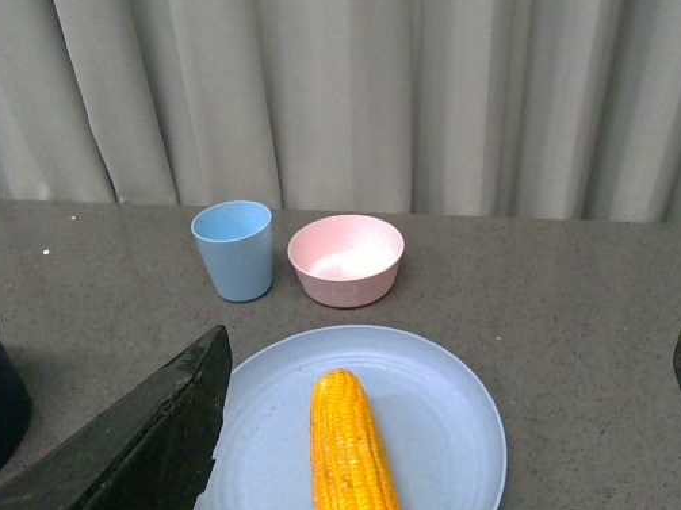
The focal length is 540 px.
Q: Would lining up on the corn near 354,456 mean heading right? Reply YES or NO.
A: NO
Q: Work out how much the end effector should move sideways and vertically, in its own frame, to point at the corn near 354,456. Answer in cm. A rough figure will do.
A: left: 4 cm, down: 23 cm
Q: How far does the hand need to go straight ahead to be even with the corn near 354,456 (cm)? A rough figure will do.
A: 14 cm
